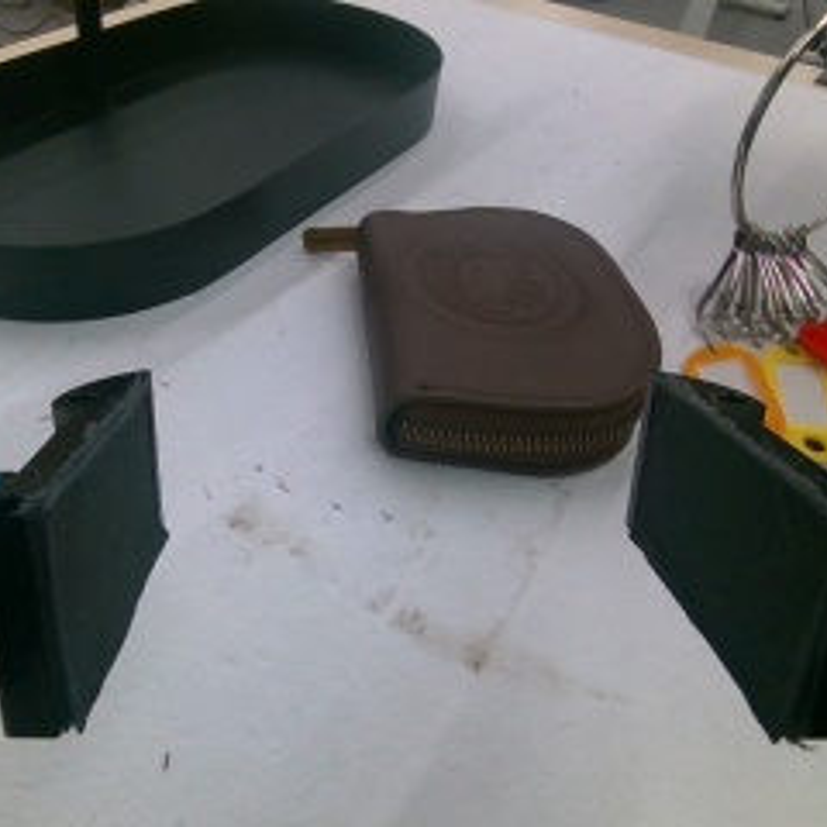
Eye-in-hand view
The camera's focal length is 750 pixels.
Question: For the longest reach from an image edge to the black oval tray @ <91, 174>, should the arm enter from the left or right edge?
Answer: right

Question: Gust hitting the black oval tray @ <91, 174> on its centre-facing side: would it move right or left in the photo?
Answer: left

